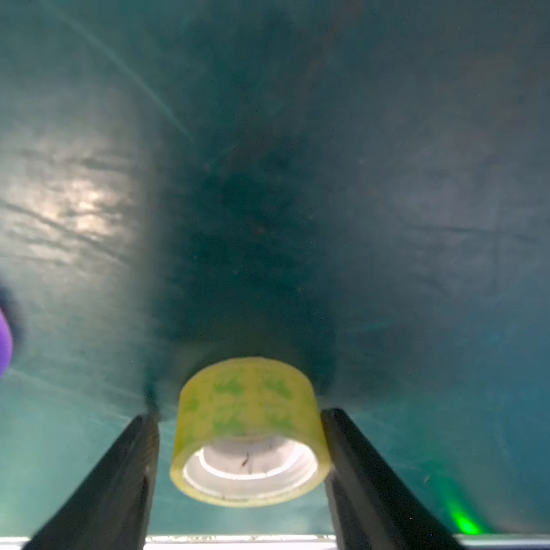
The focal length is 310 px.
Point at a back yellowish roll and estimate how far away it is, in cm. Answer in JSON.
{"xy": [249, 405], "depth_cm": 7.5}
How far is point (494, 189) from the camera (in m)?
0.062
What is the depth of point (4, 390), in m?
0.090
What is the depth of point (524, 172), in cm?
6.1
